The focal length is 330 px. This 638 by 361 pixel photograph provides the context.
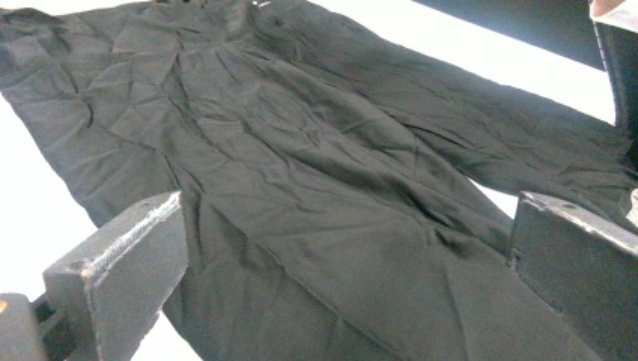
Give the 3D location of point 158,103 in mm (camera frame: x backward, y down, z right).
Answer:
(-231, -55, -114)

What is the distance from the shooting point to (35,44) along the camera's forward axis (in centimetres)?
24.4

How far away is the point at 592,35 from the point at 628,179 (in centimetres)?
28.5

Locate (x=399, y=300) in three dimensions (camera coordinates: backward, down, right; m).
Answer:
(-0.158, 0.058, 0.039)

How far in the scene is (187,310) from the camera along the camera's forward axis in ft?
0.451

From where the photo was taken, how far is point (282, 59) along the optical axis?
0.314 metres

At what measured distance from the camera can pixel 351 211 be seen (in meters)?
0.192

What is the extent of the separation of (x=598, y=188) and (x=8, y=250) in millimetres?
382

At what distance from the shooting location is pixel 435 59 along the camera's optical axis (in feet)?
1.241

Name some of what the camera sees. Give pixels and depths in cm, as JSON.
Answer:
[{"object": "cloth", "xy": [316, 187], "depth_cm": 20.3}]

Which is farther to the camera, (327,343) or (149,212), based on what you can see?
(327,343)

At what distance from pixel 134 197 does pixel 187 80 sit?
124 mm

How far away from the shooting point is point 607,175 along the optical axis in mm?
275

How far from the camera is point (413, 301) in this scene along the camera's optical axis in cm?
15.8

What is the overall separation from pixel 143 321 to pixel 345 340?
96 millimetres

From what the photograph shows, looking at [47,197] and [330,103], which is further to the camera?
[330,103]

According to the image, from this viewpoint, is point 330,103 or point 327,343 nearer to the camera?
point 327,343

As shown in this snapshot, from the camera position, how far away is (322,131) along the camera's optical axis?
0.243 m
